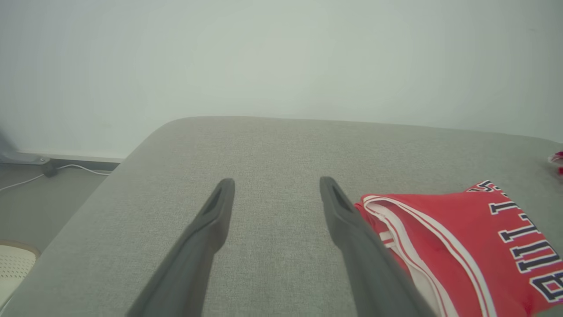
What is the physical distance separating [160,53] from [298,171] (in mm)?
592

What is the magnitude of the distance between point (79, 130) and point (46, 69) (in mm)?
239

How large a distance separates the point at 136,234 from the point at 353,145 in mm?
370

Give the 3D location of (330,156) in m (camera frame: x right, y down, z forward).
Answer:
(0.084, -0.022, 0.381)

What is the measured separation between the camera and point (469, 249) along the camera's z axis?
20.7 cm

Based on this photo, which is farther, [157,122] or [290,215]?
[157,122]

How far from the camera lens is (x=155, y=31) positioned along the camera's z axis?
585mm

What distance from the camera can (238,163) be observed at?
1.172 ft

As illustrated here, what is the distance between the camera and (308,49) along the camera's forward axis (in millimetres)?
592

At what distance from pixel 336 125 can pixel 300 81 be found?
239mm

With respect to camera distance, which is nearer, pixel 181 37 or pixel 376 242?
pixel 376 242

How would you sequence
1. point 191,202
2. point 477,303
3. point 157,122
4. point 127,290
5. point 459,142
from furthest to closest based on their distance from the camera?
point 157,122 > point 459,142 > point 191,202 > point 127,290 > point 477,303

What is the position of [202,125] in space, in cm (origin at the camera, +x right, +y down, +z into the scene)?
(-17.5, -9.4, 46.9)

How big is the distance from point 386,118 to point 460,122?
0.811 ft

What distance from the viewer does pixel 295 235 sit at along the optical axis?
0.256 meters

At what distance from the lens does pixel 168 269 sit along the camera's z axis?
2.39 inches

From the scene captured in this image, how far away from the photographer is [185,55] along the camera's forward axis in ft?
2.041

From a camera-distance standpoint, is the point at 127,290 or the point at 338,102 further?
the point at 338,102

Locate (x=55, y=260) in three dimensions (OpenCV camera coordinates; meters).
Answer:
(-0.264, 0.107, 0.233)

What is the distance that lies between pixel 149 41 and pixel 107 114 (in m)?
0.350

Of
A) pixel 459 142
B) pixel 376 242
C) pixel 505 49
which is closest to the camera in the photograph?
pixel 376 242

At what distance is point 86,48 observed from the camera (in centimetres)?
62.0

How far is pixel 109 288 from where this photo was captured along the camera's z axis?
0.689ft
